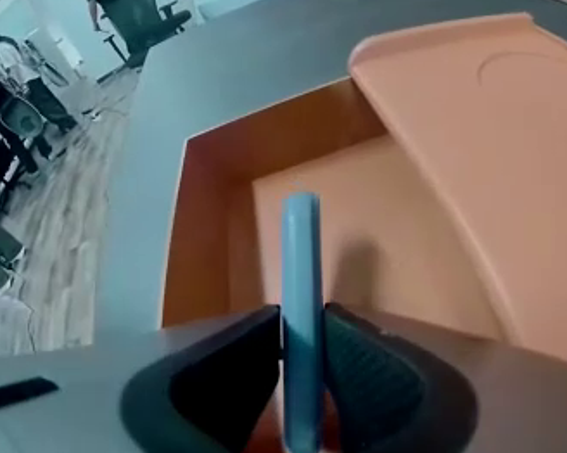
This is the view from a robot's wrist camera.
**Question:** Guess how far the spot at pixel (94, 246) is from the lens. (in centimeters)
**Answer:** 138.4 cm

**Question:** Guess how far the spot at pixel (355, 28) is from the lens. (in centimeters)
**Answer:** 30.0 cm

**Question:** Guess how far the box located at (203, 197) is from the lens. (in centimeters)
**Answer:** 15.7 cm

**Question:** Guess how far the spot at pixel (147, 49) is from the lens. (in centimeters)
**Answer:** 208.6 cm

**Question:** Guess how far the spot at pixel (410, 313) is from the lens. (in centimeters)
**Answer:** 11.8 cm

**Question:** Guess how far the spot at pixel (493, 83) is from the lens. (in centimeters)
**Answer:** 8.5 cm

